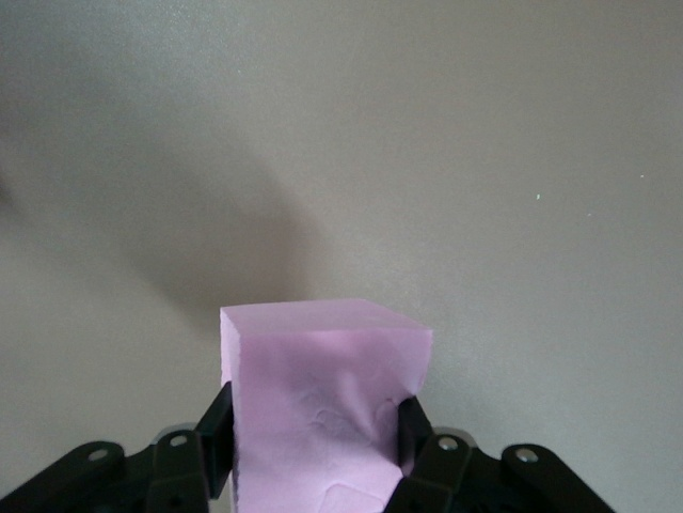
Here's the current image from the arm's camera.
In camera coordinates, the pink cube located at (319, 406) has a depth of 4.9 inches.
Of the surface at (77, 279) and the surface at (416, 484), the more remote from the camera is the surface at (77, 279).
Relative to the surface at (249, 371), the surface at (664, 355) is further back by 6.4 inches.
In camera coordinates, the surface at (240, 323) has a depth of 5.1 inches.
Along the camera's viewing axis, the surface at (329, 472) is 5.1 inches out.
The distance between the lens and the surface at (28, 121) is 7.9 inches.
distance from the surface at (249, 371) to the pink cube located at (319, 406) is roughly 1.0 inches
